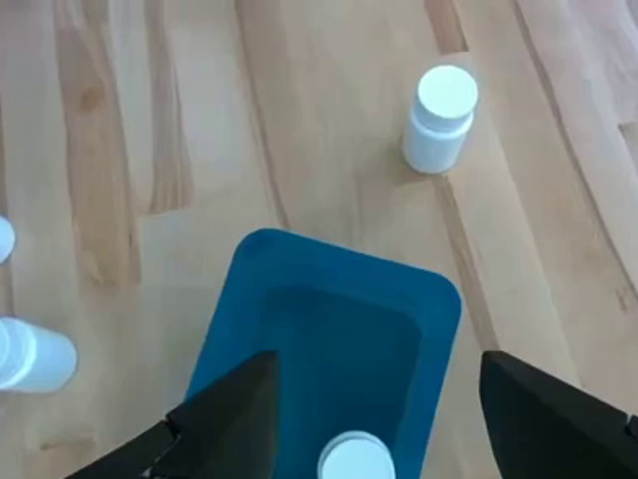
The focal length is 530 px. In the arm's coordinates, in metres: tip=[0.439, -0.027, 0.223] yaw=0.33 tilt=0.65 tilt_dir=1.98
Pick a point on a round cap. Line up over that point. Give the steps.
Round cap: pixel (356, 465)
Going straight down, the gripper lands at: (379, 425)
Offset right in the image ~ -0.013 m
Offset up in the image ~ -0.021 m
Image right, in the arm's axes = (cos(yaw), sin(yaw)) = (cos(0.33), sin(0.33)) = (0.946, 0.324)
Image up, in the arm's axes = (-sin(yaw), cos(yaw)) = (-0.324, 0.946)
Move = offset right * image right + offset up * image up = -0.013 * (0.946, 0.324) + (-0.021) * (-0.324, 0.946) = (-0.005, -0.024) m
Goal = tip + move = (0.439, -0.027) + (-0.005, -0.024) = (0.434, -0.051) m
Length of the move = sqrt((-0.005)**2 + (-0.024)**2) = 0.025 m
Already lined up (within 0.02 m)? 0.025 >= 0.02, so no
